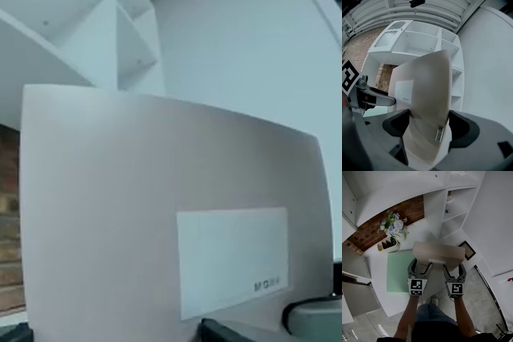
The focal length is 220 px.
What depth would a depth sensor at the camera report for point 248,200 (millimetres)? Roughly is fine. 111
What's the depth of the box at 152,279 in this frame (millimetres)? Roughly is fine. 80
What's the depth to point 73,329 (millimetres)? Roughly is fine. 61
